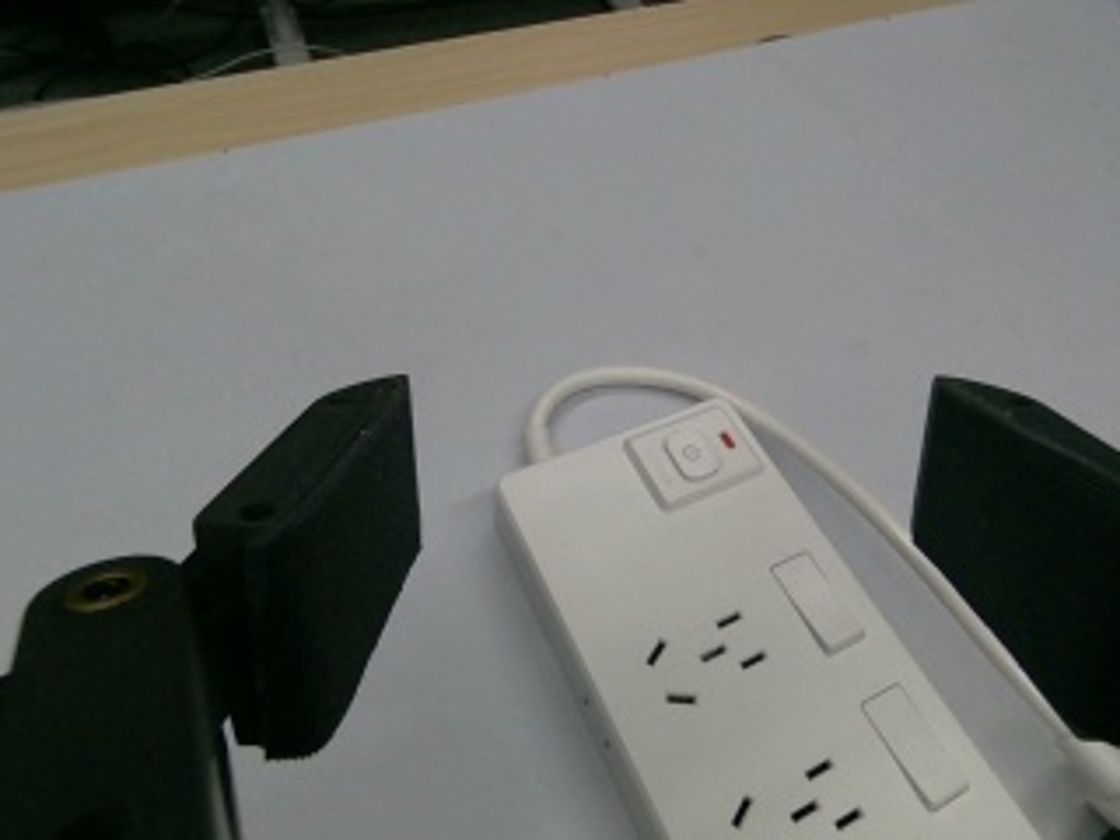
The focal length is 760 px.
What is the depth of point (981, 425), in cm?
9.3
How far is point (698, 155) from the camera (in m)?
0.385
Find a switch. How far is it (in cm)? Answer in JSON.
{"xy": [834, 624], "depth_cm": 21.4}
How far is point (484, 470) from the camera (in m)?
0.266
